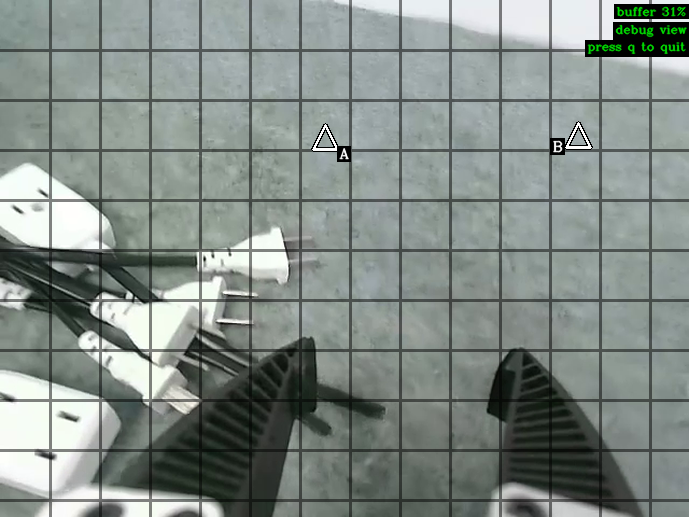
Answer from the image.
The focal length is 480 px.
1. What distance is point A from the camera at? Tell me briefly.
I'd say 26.5 centimetres.
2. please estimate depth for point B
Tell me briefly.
29.7 centimetres, roughly.
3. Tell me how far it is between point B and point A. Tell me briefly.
About 15.6 centimetres, straight-line.
